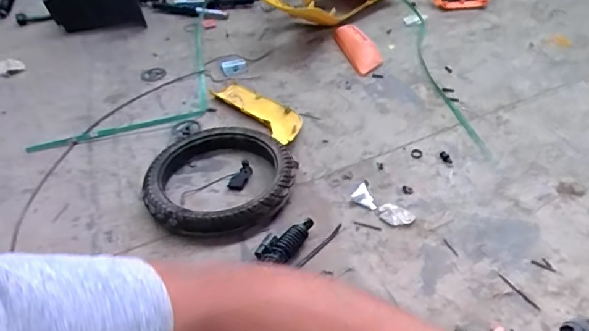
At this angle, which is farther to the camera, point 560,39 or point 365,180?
point 560,39

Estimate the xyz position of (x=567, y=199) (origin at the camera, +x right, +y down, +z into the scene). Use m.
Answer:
(0.628, 0.077, 1.092)

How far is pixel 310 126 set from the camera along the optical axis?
4.267 feet

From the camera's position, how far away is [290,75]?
1499 millimetres

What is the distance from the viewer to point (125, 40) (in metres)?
1.57

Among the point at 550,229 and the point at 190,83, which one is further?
the point at 190,83

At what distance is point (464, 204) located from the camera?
110.0 centimetres

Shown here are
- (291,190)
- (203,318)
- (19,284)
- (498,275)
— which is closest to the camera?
(19,284)

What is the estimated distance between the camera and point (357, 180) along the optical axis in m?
1.17

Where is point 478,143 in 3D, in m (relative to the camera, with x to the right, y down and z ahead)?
(0.486, -0.058, 1.256)

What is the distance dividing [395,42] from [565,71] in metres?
0.54

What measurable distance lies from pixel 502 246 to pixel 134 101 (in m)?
1.06

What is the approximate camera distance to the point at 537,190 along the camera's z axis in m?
1.11

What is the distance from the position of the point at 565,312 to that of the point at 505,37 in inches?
42.01

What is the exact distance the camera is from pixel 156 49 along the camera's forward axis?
1561 mm

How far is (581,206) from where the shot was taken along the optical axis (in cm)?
107.3

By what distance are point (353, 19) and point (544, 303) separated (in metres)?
1.16

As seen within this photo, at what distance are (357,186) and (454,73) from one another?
59.5 centimetres

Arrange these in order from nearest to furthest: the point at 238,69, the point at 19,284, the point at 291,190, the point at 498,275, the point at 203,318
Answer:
the point at 19,284
the point at 203,318
the point at 498,275
the point at 291,190
the point at 238,69

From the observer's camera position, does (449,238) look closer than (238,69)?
Yes

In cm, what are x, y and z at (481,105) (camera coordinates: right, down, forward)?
(54.1, -17.2, 136.9)

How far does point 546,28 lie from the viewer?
167.8 cm

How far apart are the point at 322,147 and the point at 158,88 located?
0.55 m
